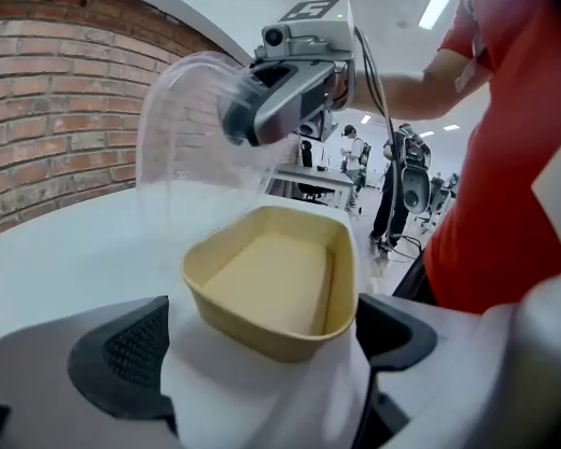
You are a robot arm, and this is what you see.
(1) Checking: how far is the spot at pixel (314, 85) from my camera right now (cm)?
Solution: 11.1
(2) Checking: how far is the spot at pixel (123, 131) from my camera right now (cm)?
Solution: 35.3
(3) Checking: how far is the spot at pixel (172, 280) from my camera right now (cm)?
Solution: 14.2
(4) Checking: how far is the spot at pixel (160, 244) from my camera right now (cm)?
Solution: 19.0
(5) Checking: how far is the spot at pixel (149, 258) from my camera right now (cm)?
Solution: 16.0
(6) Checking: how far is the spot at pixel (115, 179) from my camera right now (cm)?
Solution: 38.1
